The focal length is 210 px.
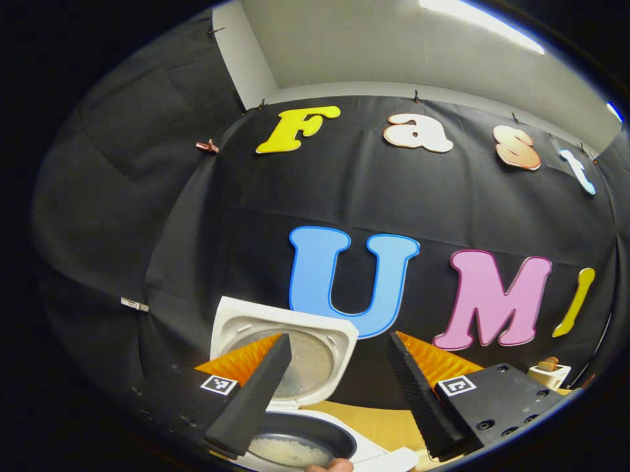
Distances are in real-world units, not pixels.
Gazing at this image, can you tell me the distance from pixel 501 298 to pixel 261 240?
694mm

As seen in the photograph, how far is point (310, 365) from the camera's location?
1.043ft

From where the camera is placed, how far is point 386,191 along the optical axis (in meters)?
0.551

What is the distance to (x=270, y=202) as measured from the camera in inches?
25.51

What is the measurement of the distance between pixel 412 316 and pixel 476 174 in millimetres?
515

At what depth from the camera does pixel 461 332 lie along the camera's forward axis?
0.376 meters

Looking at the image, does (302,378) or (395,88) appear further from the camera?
(395,88)

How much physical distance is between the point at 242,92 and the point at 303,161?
800 millimetres

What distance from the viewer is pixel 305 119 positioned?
79.1 cm

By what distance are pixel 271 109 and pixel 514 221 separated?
3.914 ft

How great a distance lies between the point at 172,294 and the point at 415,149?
984 mm

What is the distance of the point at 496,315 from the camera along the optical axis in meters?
0.346

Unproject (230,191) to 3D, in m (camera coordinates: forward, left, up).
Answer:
(0.718, 0.315, 0.184)

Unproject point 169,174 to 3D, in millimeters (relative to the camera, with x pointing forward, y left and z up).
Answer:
(612, 550, 259)

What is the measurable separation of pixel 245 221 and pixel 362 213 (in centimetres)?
36.7

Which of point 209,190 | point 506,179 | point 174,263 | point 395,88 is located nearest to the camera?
point 506,179

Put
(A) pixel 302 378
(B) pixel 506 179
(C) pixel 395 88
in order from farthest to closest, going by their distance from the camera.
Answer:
(C) pixel 395 88, (B) pixel 506 179, (A) pixel 302 378

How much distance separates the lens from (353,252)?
1.699 ft

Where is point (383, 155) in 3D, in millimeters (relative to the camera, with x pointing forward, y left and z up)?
(603, -213, 296)

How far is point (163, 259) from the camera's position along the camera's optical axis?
58.7 centimetres

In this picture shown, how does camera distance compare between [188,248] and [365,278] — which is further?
[188,248]

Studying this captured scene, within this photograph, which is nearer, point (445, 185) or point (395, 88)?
point (445, 185)

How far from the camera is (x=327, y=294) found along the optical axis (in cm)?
49.6
